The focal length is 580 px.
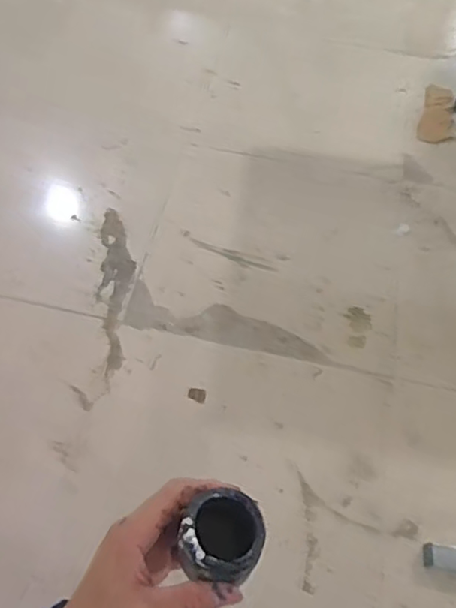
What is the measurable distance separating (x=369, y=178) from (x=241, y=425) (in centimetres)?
104.6

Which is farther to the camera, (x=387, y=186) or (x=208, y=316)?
(x=387, y=186)

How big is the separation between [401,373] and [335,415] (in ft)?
0.842

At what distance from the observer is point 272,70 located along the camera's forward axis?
237.3cm

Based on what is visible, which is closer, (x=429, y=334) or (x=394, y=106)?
(x=429, y=334)

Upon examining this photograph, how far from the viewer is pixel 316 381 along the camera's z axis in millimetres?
1689

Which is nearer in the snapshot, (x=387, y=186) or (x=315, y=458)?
(x=315, y=458)

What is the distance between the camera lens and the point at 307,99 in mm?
2259

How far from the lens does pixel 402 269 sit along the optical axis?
1945 millimetres

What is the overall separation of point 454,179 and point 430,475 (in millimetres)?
1098

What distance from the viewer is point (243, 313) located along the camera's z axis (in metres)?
1.779

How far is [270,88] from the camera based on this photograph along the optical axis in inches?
91.22

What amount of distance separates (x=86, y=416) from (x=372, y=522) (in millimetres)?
787

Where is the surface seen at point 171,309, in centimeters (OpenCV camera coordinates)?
(-17.5, 1.7, 177.2)

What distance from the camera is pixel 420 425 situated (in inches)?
65.05

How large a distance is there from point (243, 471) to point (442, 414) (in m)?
0.589

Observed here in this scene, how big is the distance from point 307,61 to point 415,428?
1.532 m

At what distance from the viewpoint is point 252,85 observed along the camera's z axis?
92.08 inches

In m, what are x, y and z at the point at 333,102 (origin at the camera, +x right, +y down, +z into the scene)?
(0.408, -0.786, 2.227)

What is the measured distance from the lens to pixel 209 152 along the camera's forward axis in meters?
2.132

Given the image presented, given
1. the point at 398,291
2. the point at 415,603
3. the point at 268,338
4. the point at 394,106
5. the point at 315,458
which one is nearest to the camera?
the point at 415,603

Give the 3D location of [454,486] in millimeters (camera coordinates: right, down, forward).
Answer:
(583, 471, 1557)

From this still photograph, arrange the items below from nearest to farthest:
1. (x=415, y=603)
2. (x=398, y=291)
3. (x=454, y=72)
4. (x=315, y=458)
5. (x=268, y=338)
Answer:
(x=415, y=603) < (x=315, y=458) < (x=268, y=338) < (x=398, y=291) < (x=454, y=72)
